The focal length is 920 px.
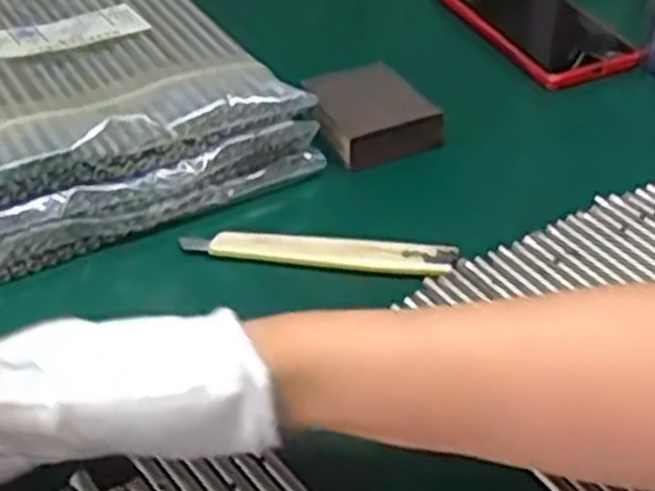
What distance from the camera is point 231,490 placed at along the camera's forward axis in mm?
362

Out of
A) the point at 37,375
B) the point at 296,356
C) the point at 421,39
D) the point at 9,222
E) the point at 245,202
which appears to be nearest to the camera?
the point at 37,375

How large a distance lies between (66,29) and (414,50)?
1.271 ft

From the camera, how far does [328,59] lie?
906 mm

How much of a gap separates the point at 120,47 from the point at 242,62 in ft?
0.245

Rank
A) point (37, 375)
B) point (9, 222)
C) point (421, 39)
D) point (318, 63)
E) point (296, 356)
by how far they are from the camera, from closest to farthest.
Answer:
point (37, 375) → point (296, 356) → point (9, 222) → point (421, 39) → point (318, 63)

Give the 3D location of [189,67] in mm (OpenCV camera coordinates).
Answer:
(-77, -100, 514)

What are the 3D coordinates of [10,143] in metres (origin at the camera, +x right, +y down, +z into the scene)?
(-0.152, -0.049, 0.443)

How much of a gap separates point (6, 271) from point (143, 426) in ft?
0.653

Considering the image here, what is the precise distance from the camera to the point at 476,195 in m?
0.744

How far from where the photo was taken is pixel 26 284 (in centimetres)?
46.3

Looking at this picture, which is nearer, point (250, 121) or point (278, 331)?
point (278, 331)

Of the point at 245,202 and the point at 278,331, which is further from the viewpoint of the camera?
the point at 245,202

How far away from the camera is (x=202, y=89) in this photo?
1.616ft

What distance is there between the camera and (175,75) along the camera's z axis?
501 millimetres

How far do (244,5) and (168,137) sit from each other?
475mm

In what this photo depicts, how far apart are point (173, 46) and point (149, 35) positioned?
0.060 ft

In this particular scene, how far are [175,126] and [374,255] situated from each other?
0.400 ft

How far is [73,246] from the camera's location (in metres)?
0.471

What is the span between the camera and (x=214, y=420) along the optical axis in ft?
0.989

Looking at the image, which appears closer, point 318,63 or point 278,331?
point 278,331

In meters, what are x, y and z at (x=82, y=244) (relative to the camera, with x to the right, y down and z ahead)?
(-0.126, 0.000, 0.473)

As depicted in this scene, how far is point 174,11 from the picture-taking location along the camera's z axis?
0.562 metres
